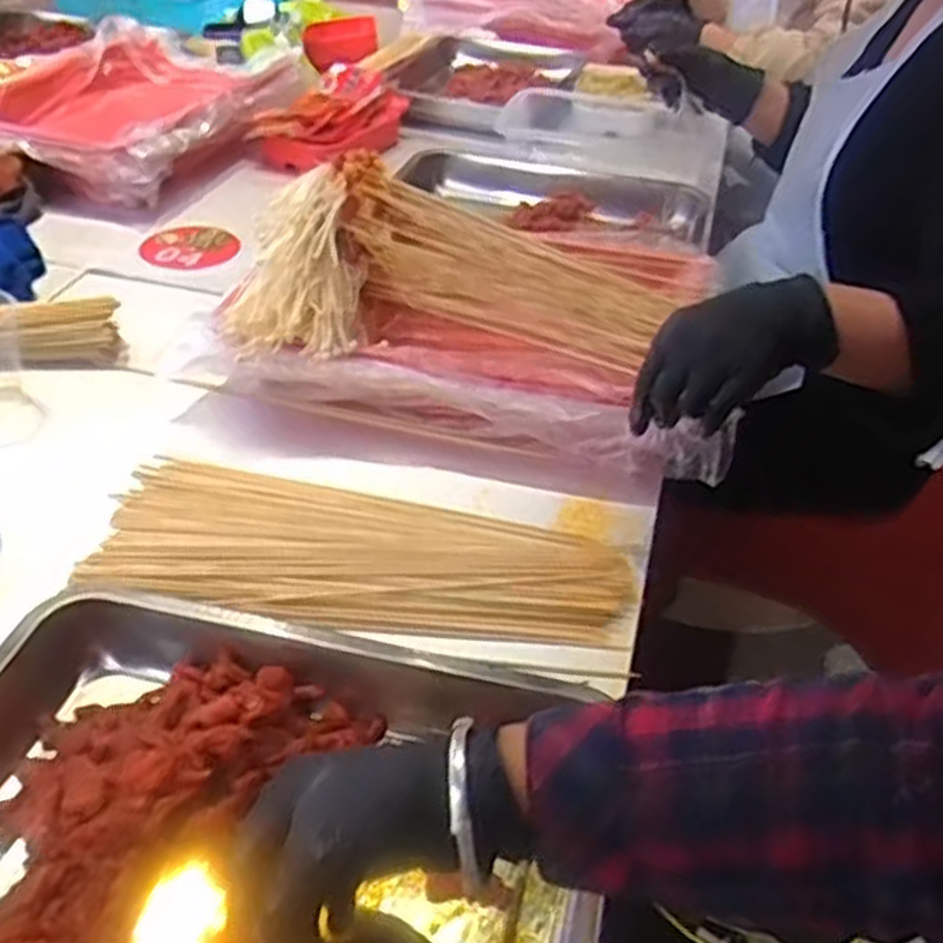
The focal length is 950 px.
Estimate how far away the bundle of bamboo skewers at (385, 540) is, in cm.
65.2
